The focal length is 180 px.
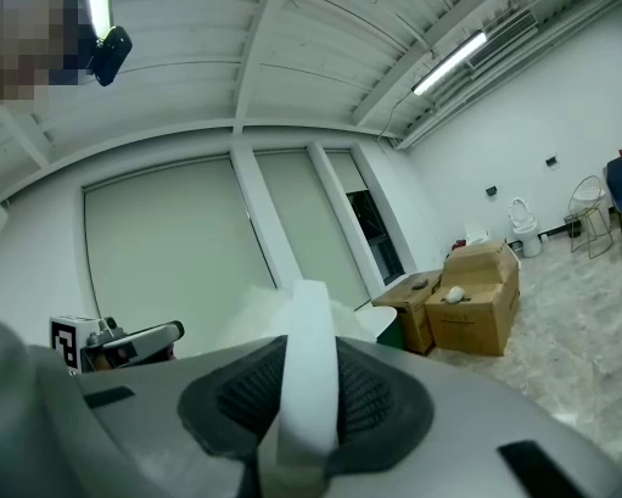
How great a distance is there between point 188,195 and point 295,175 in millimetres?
1151

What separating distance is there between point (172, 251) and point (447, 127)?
421.4 cm

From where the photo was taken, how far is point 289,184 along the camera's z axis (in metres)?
1.951

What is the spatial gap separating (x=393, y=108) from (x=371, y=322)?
9.934 feet

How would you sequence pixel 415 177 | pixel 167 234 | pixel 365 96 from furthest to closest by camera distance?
pixel 415 177, pixel 365 96, pixel 167 234

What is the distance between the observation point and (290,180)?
1971 millimetres

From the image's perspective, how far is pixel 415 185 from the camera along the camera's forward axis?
289.6cm

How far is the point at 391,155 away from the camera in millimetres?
2818

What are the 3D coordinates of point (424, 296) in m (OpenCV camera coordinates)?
(0.925, 0.397, 1.347)

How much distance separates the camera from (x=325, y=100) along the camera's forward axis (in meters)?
1.835

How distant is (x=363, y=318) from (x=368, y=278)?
619mm

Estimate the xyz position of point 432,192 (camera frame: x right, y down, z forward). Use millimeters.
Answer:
(2309, -1045, 3006)

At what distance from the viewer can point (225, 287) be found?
145.3 cm

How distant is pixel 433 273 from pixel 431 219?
1.694 meters

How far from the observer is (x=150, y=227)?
1.260 m

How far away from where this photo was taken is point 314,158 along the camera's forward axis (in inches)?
83.74

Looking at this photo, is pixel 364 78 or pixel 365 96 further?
pixel 365 96

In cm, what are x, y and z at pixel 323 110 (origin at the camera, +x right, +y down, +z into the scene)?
(15.2, -177.4, 199.1)

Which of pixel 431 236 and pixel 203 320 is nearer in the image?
pixel 203 320

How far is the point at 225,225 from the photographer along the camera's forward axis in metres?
1.568

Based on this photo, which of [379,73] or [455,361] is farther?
[379,73]

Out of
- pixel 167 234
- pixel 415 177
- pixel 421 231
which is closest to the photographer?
pixel 167 234

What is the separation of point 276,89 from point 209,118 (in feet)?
2.411
